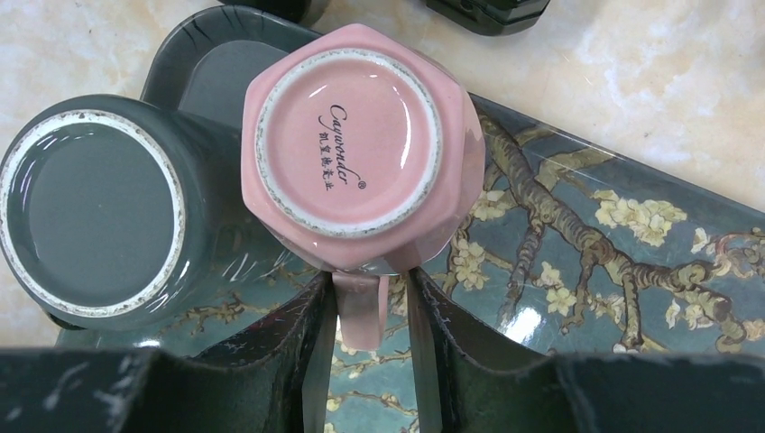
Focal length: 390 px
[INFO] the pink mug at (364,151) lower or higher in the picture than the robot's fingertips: Higher.
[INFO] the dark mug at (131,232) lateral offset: Left: 81 mm.
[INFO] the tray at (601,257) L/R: Right.
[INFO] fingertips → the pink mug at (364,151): 66 mm.
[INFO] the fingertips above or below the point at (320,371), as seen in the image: Above.
